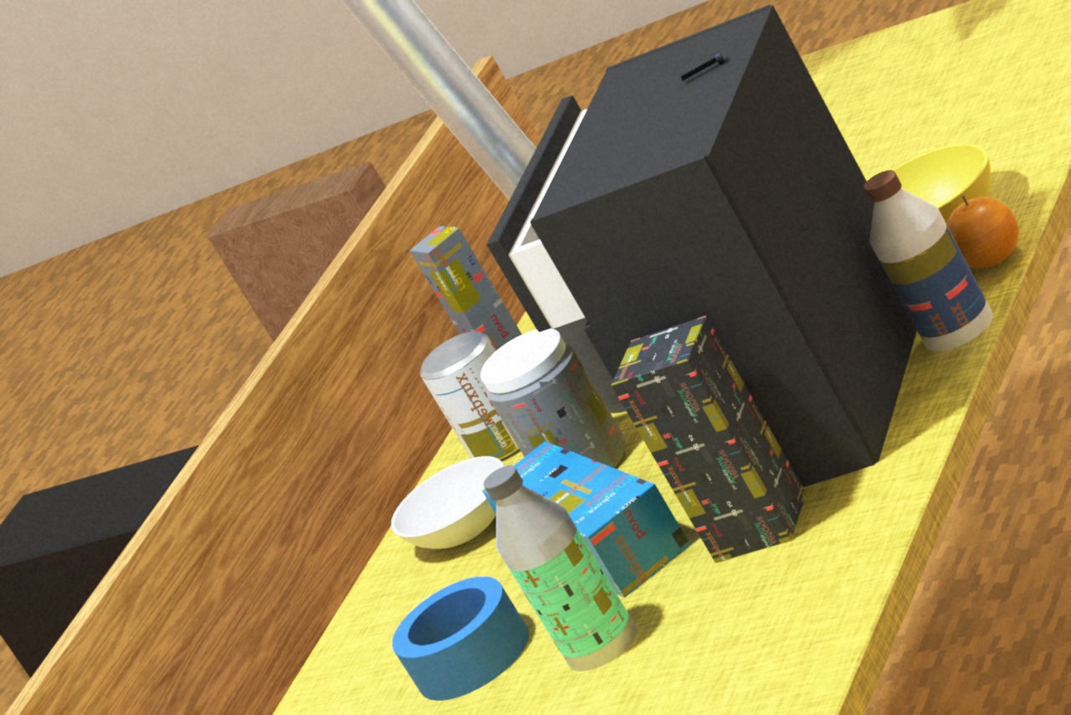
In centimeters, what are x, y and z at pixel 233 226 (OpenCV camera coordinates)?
(-53.7, -23.3, 587.4)

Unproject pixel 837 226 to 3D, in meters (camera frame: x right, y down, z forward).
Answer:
(0.261, -0.113, 2.848)

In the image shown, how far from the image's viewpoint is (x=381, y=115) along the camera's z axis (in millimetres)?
6797

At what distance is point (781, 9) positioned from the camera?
621.4 centimetres

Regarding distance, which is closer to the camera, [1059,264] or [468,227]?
[468,227]

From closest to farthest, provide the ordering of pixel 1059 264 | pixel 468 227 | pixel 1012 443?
1. pixel 468 227
2. pixel 1012 443
3. pixel 1059 264

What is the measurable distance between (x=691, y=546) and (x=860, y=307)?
25.3 centimetres

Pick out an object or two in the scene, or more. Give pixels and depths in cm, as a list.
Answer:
- can (468, 394): 311.7 cm

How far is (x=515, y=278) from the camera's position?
2769 mm

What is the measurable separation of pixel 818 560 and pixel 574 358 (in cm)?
40.1

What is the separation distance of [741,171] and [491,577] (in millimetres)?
422

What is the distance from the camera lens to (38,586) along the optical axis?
197.31 inches

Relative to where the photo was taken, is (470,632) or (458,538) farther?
(458,538)

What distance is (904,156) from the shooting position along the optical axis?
3282 mm

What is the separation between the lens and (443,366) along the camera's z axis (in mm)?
3120

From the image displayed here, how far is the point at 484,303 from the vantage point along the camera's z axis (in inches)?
125.37

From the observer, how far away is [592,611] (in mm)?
2694

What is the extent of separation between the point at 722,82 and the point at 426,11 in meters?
3.91
